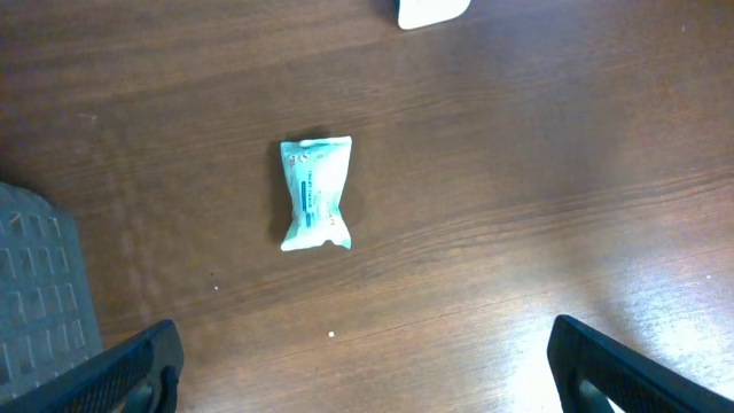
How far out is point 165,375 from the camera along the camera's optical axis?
8.8 cm

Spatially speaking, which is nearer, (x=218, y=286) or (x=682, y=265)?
(x=218, y=286)

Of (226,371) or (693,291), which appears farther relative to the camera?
(693,291)

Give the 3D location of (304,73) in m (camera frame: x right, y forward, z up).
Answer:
(-0.077, 0.442, 0.158)

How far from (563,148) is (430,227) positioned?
7.62 inches

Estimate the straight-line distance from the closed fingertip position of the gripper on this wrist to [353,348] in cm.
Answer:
34.9

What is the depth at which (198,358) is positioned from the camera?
1.341 feet

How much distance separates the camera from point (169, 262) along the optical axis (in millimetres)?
415

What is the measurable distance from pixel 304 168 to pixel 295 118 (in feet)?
0.260

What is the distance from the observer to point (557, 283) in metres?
0.441

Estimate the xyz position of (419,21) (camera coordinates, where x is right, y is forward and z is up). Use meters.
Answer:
(0.060, 0.443, 0.222)

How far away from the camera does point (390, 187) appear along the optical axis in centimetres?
43.8

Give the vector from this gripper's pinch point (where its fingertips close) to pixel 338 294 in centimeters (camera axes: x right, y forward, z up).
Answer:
(-3.3, 32.9, -6.5)

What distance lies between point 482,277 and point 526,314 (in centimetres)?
6.9

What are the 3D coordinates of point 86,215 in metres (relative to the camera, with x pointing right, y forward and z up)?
(-0.316, 0.413, -0.009)

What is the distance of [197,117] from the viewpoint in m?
0.430

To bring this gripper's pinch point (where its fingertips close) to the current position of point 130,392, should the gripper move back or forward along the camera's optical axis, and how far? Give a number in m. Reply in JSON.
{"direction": "back", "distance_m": 0.019}

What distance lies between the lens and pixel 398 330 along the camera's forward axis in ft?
1.395

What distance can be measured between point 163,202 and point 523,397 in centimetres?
47.0

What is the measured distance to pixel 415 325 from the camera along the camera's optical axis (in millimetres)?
427

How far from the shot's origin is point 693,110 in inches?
18.49

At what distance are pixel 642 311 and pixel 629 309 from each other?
18 millimetres

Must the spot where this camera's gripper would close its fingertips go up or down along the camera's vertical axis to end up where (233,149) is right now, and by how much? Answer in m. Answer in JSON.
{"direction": "up", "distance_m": 0.100}

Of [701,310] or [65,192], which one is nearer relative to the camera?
[65,192]

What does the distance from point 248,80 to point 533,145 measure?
1.152 ft
